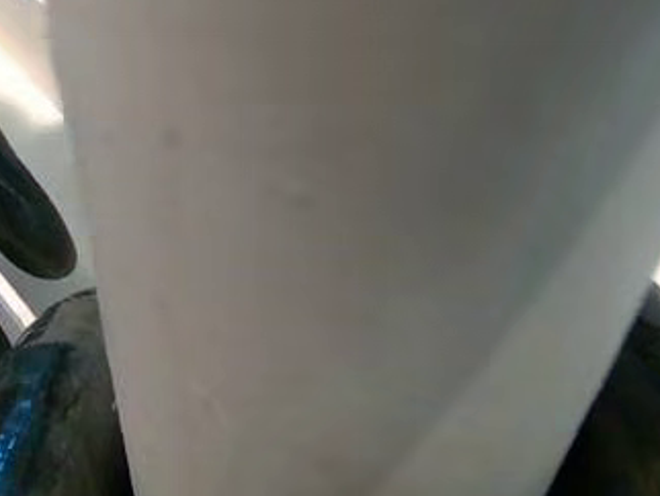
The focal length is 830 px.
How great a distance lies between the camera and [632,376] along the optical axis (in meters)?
0.07

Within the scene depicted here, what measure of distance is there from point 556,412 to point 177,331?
0.089 ft

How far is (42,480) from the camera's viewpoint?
0.06 m

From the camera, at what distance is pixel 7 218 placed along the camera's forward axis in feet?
0.52

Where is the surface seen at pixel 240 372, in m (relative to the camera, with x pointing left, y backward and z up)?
(0.006, -0.053, -0.008)

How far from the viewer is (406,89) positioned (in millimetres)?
49

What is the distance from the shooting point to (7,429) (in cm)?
5.9

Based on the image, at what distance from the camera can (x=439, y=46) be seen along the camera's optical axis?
0.156 ft

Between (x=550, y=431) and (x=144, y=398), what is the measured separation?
29 millimetres

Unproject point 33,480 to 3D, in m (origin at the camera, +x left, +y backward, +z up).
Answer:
(0.020, -0.056, -0.016)

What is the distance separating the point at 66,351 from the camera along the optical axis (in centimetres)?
6.6

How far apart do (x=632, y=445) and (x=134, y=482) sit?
1.45 inches

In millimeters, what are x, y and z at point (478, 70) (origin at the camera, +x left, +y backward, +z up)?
(-9, -49, 10)

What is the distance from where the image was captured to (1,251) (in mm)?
158

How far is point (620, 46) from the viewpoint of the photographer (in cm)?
4.9
